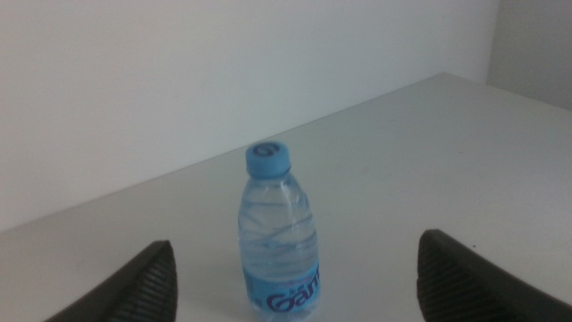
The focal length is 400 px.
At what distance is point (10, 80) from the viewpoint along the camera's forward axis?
16.67 inches

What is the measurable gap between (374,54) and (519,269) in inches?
16.53

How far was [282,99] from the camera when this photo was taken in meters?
0.625

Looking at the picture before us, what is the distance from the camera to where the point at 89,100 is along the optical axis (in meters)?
0.475

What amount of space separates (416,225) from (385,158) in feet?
0.468

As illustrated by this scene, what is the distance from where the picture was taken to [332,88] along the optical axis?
2.196ft

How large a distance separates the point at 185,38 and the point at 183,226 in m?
0.230

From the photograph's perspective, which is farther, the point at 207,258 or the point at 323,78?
the point at 323,78

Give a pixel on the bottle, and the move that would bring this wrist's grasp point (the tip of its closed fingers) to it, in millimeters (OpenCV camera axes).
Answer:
[279, 236], offset (-9, 23, 171)

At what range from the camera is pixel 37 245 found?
472 mm

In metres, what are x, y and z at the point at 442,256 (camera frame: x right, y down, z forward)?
(0.039, 0.024, 0.101)

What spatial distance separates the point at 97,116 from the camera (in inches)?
19.20

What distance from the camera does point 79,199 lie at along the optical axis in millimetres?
525

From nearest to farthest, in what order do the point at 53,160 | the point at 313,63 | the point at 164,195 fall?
the point at 53,160 → the point at 164,195 → the point at 313,63

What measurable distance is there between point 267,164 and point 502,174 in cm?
37.3

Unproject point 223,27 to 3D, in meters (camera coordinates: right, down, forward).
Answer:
(-0.079, -0.171, 0.521)

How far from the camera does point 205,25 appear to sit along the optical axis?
0.506 m

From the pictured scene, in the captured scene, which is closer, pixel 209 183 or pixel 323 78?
pixel 209 183
